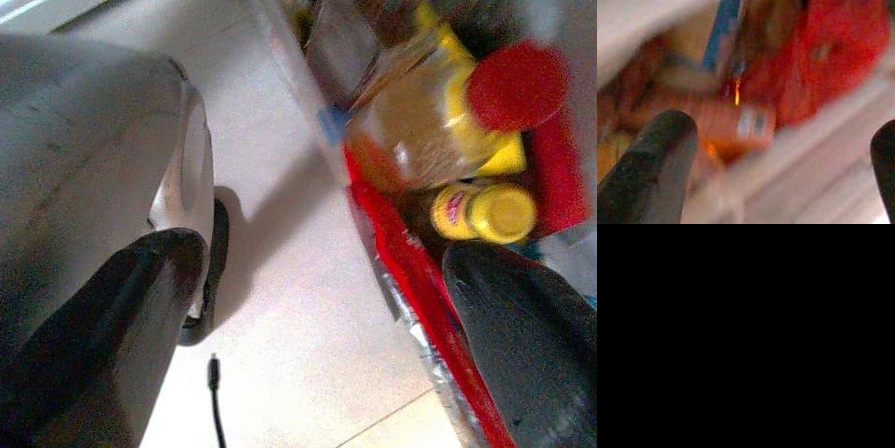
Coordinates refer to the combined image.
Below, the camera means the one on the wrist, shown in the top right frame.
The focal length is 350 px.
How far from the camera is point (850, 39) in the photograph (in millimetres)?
325

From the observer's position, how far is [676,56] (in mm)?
338

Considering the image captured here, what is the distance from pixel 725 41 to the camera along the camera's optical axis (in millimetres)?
353

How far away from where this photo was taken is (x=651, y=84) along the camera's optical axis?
330 mm

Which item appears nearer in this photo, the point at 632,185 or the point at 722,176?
the point at 632,185

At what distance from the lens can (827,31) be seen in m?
0.325

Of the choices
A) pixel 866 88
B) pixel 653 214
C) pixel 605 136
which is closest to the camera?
pixel 653 214

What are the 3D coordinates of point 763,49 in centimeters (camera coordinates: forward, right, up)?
(35.4, 1.7, 6.2)

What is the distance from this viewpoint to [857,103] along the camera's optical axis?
379 mm

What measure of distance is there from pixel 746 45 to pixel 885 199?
0.285m

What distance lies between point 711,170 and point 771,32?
0.480 feet

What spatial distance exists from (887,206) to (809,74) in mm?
254

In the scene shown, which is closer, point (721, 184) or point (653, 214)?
point (653, 214)

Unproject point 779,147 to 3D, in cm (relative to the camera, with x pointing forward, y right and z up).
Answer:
(35.4, 3.4, -3.5)

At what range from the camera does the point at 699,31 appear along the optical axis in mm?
341

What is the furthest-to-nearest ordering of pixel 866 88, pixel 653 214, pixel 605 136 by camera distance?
pixel 866 88 → pixel 605 136 → pixel 653 214

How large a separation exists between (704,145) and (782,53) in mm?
115

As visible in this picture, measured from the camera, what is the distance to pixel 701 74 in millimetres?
343

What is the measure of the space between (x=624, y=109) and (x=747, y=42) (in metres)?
0.137

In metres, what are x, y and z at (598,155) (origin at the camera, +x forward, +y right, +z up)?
(0.294, -0.121, -0.036)

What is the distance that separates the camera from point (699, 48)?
1.128 ft

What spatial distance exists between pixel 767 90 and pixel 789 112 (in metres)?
0.031

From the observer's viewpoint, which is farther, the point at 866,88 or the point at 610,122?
the point at 866,88
